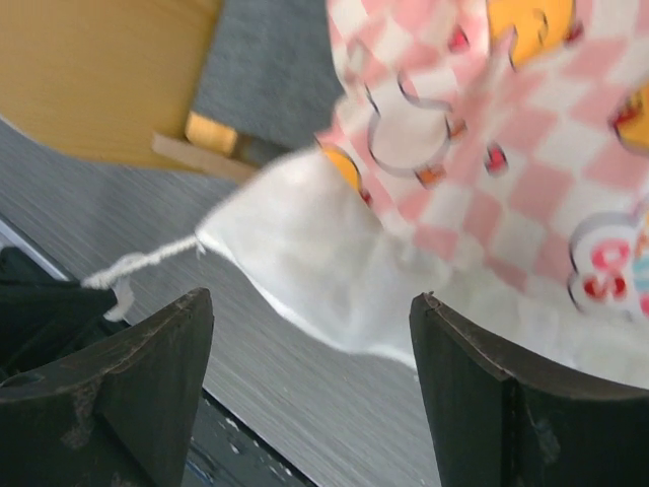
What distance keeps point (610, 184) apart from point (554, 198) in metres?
0.01

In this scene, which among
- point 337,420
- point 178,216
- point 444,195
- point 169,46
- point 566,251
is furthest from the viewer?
point 178,216

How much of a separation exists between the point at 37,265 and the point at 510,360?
45.1 centimetres

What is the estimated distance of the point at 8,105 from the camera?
0.541 feet

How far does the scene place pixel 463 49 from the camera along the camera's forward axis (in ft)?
0.58

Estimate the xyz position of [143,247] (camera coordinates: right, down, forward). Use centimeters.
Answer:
(-15.4, 0.3, 37.1)

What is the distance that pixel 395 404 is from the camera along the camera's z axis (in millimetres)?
302

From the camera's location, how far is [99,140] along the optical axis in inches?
8.21

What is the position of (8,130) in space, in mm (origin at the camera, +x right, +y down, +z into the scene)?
(-307, -110, 420)

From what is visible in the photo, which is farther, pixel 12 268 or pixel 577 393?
pixel 12 268

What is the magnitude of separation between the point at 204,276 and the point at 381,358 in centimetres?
15.4

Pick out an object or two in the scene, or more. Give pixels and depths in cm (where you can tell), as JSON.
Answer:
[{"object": "table", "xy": [97, 203], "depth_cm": 38.5}, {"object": "pink checkered mattress", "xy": [544, 152], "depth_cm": 13.5}, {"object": "string", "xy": [130, 264]}]

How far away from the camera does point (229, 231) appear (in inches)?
8.02

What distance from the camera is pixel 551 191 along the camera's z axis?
0.13m

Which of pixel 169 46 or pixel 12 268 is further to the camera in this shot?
pixel 12 268

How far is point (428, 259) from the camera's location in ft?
0.55

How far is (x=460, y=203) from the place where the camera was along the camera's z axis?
0.504 feet

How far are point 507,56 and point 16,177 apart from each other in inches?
17.55
